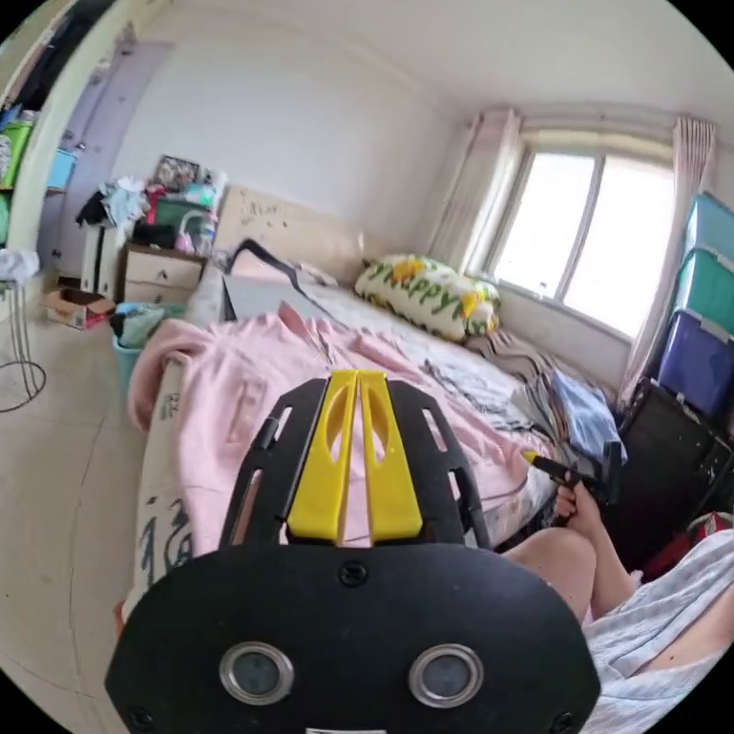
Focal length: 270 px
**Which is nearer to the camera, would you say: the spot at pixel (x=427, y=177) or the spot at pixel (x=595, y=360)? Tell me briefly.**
I'd say the spot at pixel (x=595, y=360).

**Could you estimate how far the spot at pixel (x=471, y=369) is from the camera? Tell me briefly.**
About 1.2 m.

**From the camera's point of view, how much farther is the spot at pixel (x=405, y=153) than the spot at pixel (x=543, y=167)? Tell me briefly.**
The spot at pixel (x=405, y=153) is 0.4 m farther back.

